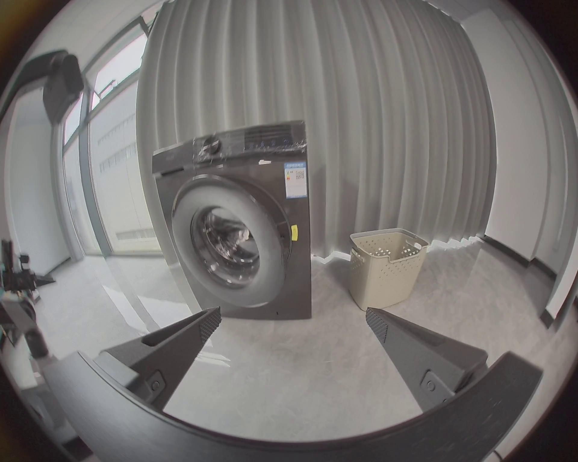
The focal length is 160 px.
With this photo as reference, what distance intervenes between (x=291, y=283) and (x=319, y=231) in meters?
0.629

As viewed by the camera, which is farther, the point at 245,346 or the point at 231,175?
the point at 245,346

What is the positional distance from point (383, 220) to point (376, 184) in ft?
0.905

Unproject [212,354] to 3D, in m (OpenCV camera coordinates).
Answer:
(-0.344, 0.558, 0.542)

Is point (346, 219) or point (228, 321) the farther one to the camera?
point (346, 219)

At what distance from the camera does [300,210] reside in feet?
1.670

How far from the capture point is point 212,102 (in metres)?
0.788

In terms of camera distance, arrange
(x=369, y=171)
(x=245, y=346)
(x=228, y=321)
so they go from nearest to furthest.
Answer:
(x=245, y=346) → (x=228, y=321) → (x=369, y=171)

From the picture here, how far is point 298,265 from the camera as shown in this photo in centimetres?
58.7

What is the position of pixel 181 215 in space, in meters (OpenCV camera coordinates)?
(-0.413, -0.056, 0.527)

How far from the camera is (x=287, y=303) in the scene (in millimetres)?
667

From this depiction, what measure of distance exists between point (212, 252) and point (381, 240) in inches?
35.09

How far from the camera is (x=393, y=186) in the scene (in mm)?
1012

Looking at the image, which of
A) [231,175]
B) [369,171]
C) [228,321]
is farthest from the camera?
[369,171]

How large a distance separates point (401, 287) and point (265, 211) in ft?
2.483

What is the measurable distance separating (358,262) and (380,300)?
0.782 ft

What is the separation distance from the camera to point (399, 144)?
2.896 feet

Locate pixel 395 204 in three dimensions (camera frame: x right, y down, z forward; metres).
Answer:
(0.818, -0.203, 1.055)

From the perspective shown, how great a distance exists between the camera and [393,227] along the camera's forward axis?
43.64 inches

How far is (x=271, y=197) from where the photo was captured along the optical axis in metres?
0.498

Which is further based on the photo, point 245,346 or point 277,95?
point 277,95

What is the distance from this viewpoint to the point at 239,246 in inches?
24.88

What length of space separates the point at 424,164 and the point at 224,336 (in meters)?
1.700
